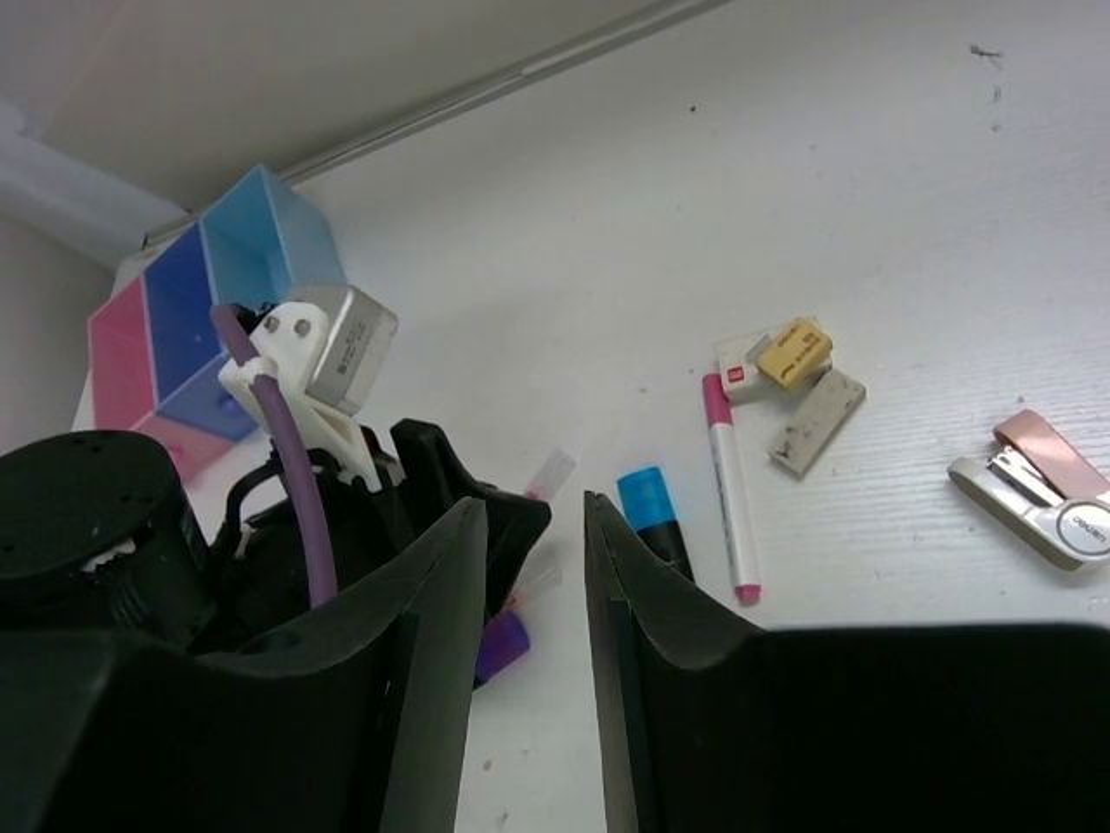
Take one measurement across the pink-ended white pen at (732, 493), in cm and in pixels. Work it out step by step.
Real size ≈ 12.3 cm
Edges: (714, 373), (749, 603)
Apparent size = √((749 - 714)² + (603 - 373)²) = 233 px
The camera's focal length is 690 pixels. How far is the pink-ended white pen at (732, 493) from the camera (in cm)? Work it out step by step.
Depth = focal length × real size / apparent size = 690 × 12.3 / 233 = 36.4 cm
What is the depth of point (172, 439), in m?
0.535
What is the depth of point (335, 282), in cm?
54.6
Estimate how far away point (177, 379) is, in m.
0.545
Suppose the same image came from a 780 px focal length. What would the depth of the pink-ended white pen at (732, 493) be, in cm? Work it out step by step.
Depth = focal length × real size / apparent size = 780 × 12.3 / 233 = 41.2 cm
